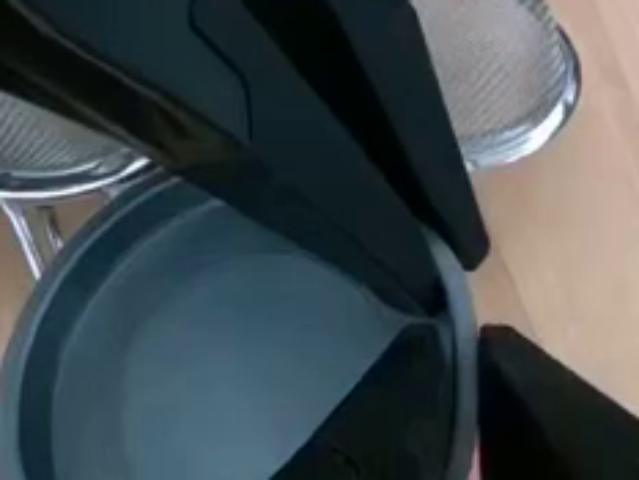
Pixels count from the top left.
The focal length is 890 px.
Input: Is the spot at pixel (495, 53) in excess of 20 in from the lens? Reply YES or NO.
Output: NO
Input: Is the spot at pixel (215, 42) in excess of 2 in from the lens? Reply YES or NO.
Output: YES
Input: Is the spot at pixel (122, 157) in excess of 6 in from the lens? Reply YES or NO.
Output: YES
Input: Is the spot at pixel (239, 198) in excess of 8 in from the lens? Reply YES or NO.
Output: NO
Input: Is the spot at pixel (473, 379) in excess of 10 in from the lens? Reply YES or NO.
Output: NO
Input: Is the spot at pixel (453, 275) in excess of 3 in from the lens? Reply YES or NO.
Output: YES
